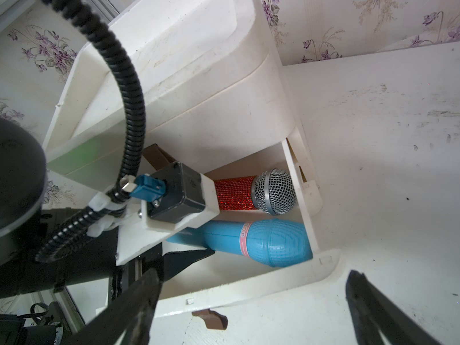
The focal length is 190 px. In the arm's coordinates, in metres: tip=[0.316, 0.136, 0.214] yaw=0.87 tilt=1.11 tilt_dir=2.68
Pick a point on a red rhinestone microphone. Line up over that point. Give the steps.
Red rhinestone microphone: pixel (237, 194)
Spot straight below the gripper: (287, 292)
Gap right in the image: about -0.060 m
Gap up in the image: about 0.100 m
Image right, in the arm's axes = (cos(yaw), sin(yaw)) = (cos(0.87), sin(0.87)) = (0.645, 0.764)
Image up, in the arm's axes = (-sin(yaw), cos(yaw)) = (-0.764, 0.645)
Move = gap right * image right + gap up * image up = -0.060 * (0.645, 0.764) + 0.100 * (-0.764, 0.645) = (-0.115, 0.019) m
New position = tip + move = (0.316, 0.136) + (-0.115, 0.019) = (0.201, 0.155) m
Length of the move = sqrt((-0.115)^2 + 0.019^2) = 0.117 m
Lined up to begin with (within 0.02 m)? 0.117 >= 0.02, so no
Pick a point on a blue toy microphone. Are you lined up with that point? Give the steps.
Blue toy microphone: pixel (270, 242)
Spot straight below the gripper: (287, 292)
Gap right in the image: about -0.020 m
Gap up in the image: about 0.043 m
Image right, in the arm's axes = (cos(yaw), sin(yaw)) = (cos(0.87), sin(0.87)) = (0.645, 0.764)
Image up, in the arm's axes = (-sin(yaw), cos(yaw)) = (-0.764, 0.645)
Move = gap right * image right + gap up * image up = -0.020 * (0.645, 0.764) + 0.043 * (-0.764, 0.645) = (-0.046, 0.012) m
New position = tip + move = (0.316, 0.136) + (-0.046, 0.012) = (0.270, 0.148) m
Length of the move = sqrt((-0.046)^2 + 0.012^2) = 0.048 m
Lined up (within 0.02 m)? 0.048 >= 0.02, so no
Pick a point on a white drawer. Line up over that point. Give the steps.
White drawer: pixel (240, 287)
Spot straight below the gripper: (287, 292)
Gap right in the image: about -0.040 m
Gap up in the image: about 0.004 m
Image right, in the arm's axes = (cos(yaw), sin(yaw)) = (cos(0.87), sin(0.87)) = (0.645, 0.764)
Image up, in the arm's axes = (-sin(yaw), cos(yaw)) = (-0.764, 0.645)
Move = gap right * image right + gap up * image up = -0.040 * (0.645, 0.764) + 0.004 * (-0.764, 0.645) = (-0.029, -0.028) m
New position = tip + move = (0.316, 0.136) + (-0.029, -0.028) = (0.287, 0.108) m
Length of the move = sqrt((-0.029)^2 + (-0.028)^2) = 0.040 m
Lined up to begin with (within 0.02 m)? 0.040 >= 0.02, so no
